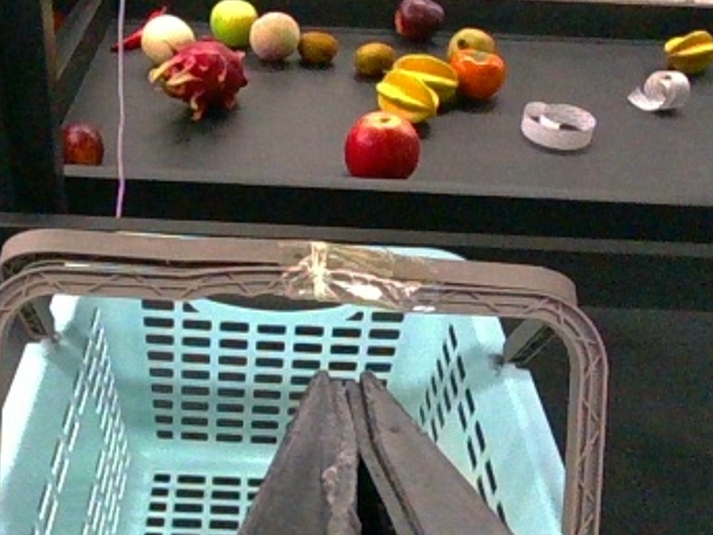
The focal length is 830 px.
Estimate how far from the lens pixel (86,340) is. Approx. 54.0 centimeters
I'm checking: pixel (558,302) further than 50 centimeters from the camera? (yes/no) No
What is the distance between the camera and pixel (466,336)? Approx. 57.3 centimeters
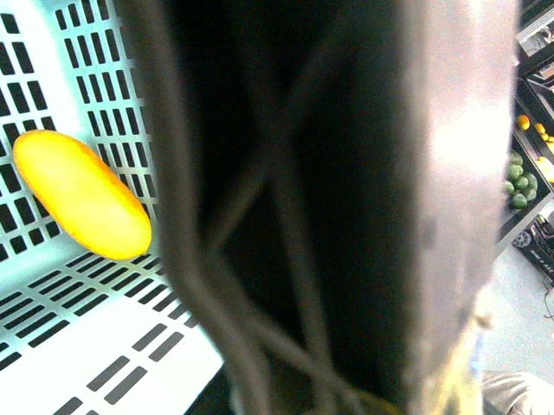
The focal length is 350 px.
Estimate how far from the lens pixel (423,150) is. Approx. 7.7 centimeters
I'm checking: pixel (381,98) further than 20 centimeters from the camera? (yes/no) No
What is the distance between the camera and pixel (460,145)? Approx. 8.5 centimeters
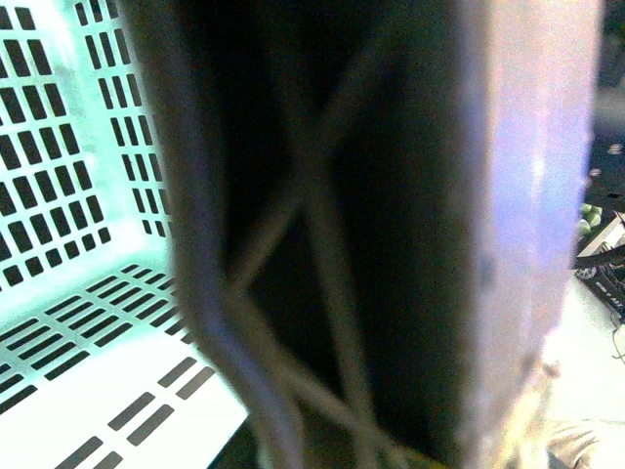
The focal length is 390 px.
Estimate how far from the lens pixel (479,72) is. Approx. 7.5 centimeters
I'm checking: pixel (78,35) further than 10 centimeters from the camera? (yes/no) Yes
What is the distance between the camera and pixel (101,189)? Approx. 30.2 centimeters
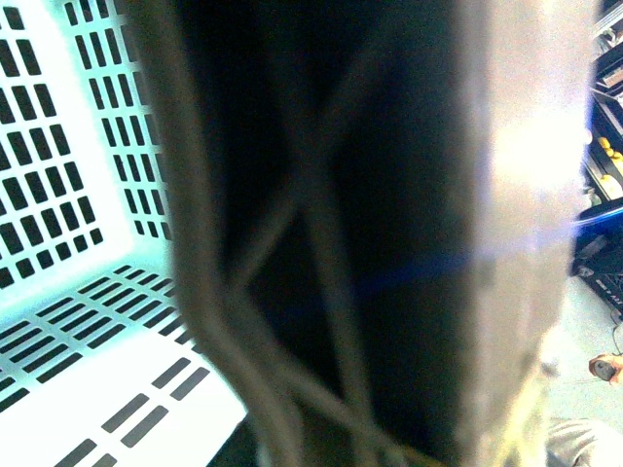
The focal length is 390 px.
Estimate how far from the lens pixel (472,94) is. Approx. 8.6 centimeters
I'm checking: pixel (79,328) further than 40 centimeters from the camera? (yes/no) No
What is the distance between the camera and pixel (68,286)? Approx. 28.0 centimeters
